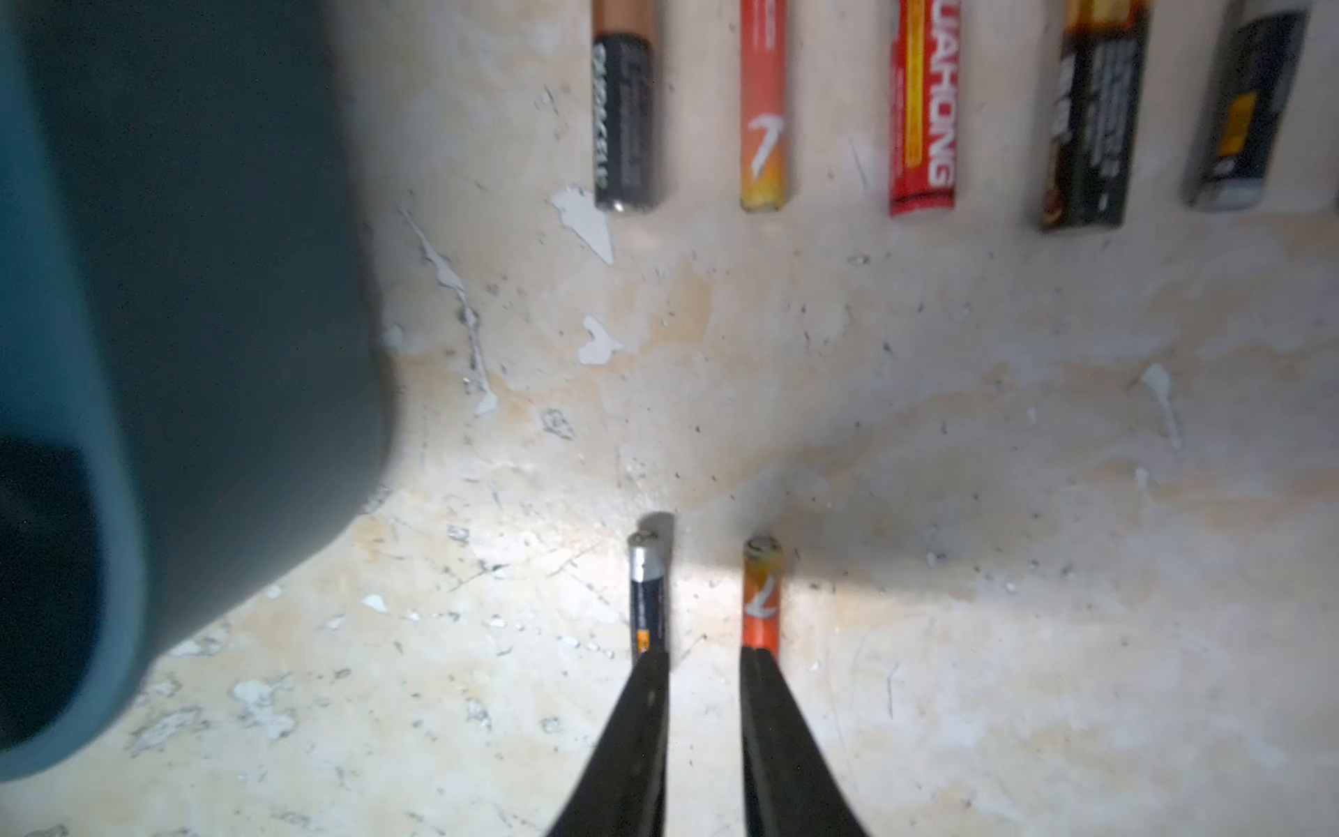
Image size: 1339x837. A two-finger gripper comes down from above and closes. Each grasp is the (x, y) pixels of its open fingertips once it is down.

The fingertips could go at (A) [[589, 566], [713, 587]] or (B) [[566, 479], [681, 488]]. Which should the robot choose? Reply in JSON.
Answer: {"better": "A", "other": "misses"}

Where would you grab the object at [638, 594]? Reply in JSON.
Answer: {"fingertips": [[594, 578], [707, 585]]}

